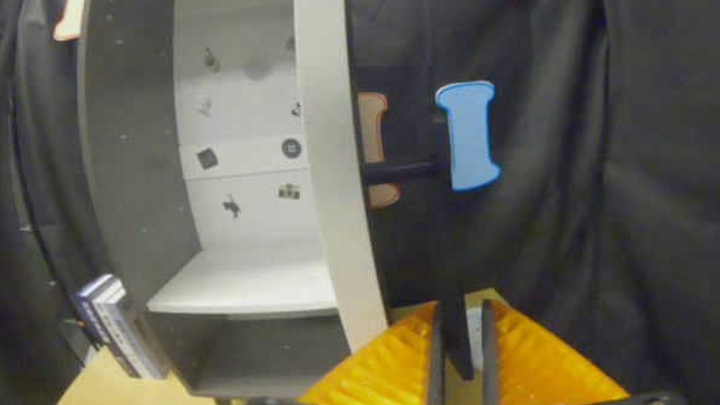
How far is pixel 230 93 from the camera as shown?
0.721 m

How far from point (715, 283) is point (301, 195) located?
92.5 cm

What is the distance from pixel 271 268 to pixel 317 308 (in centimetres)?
17.1

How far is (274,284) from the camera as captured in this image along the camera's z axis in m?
0.584

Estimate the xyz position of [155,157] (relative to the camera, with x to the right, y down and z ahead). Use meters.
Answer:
(-0.364, -0.072, 0.632)

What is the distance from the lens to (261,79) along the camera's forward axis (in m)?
0.718

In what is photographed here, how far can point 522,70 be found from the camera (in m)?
0.886

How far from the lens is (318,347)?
2.260 ft

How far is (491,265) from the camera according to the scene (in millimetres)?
1031

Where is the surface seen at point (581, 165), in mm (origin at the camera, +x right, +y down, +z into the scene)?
(590, -104, 949)

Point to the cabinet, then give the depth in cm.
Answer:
(140, 183), 57.2 cm

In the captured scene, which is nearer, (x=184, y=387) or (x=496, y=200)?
(x=184, y=387)

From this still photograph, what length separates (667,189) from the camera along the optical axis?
74.6 cm

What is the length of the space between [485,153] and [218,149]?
620 mm

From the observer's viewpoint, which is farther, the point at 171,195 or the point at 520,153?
the point at 520,153

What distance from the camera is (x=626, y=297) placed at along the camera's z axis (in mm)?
959

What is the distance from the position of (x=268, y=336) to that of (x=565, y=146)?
881mm

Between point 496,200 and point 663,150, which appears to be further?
point 496,200
